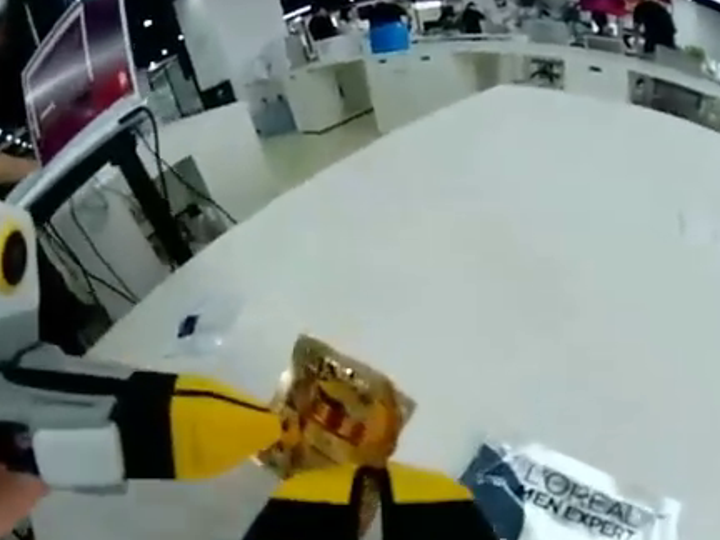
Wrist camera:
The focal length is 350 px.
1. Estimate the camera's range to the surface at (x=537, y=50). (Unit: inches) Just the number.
67.9
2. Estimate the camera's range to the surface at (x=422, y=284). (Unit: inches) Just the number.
9.8
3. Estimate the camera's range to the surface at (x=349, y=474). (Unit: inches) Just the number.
3.6
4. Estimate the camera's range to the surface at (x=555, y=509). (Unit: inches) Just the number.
4.3
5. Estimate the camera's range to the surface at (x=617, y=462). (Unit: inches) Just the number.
4.6
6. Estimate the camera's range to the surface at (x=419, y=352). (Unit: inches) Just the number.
8.0
